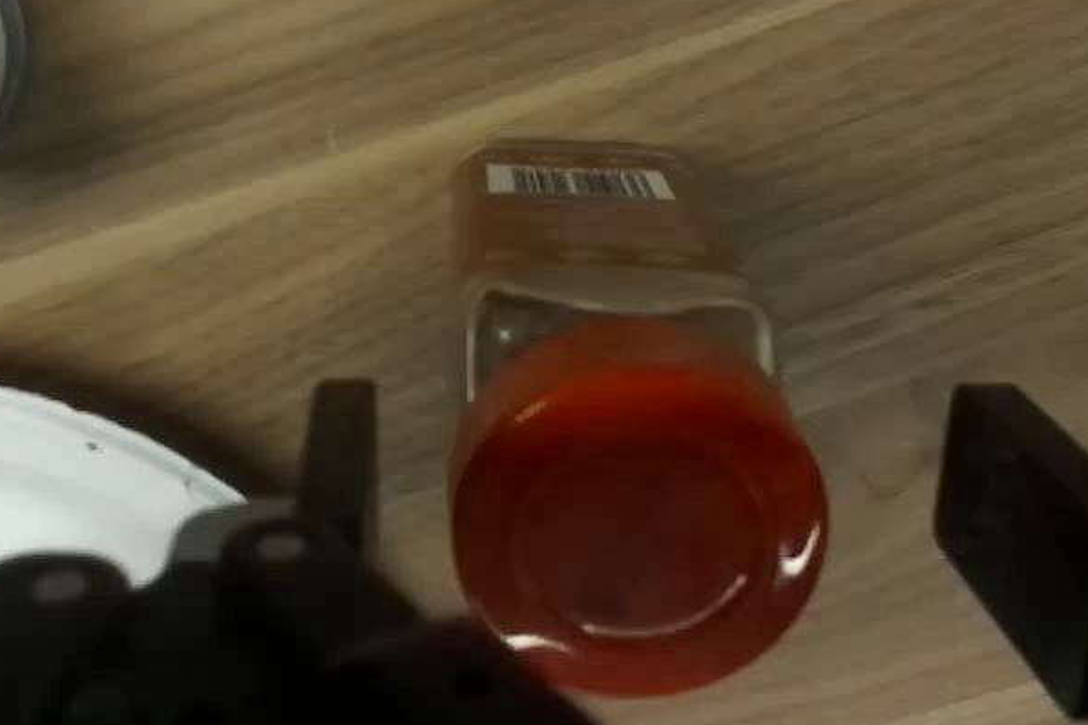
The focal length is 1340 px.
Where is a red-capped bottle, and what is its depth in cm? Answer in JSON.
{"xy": [636, 472], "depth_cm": 14.9}
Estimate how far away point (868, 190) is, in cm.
24.9
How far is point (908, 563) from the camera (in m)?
0.28
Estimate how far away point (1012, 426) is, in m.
0.15
